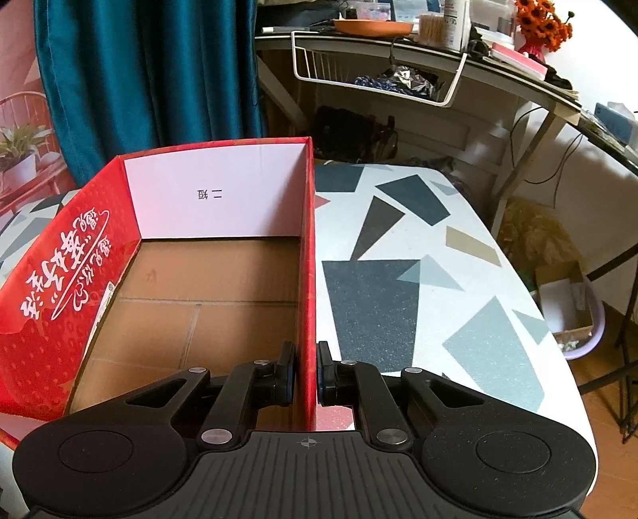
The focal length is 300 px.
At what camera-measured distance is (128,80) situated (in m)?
0.376

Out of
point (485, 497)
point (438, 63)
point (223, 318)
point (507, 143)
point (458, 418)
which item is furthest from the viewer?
point (507, 143)

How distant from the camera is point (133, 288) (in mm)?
300

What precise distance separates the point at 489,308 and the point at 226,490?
338 millimetres

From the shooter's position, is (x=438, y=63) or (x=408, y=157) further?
(x=408, y=157)

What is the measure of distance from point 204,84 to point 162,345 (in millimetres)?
485

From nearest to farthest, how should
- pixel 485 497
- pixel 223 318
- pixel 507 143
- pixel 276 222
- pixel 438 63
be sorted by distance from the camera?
1. pixel 485 497
2. pixel 223 318
3. pixel 276 222
4. pixel 438 63
5. pixel 507 143

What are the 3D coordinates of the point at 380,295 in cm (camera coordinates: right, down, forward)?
(7.6, 1.7, 31.0)

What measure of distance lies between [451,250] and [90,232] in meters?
0.429

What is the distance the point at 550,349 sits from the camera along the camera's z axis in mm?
254

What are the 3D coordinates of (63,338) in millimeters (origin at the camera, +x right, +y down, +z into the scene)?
(-219, 53, 197)

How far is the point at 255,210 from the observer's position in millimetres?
331

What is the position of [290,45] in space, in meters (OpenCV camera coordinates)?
(-0.038, -0.507, 0.501)

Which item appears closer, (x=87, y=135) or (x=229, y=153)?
(x=229, y=153)

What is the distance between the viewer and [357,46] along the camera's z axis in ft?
1.478

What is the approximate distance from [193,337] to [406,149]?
1.041m

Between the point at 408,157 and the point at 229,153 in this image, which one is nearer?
the point at 229,153

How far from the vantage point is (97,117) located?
41.2 centimetres

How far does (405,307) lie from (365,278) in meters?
0.056

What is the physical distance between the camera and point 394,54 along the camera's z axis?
0.425 metres

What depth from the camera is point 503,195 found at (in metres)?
0.759

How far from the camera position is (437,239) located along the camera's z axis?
0.379 meters

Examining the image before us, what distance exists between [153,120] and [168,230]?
31.2cm
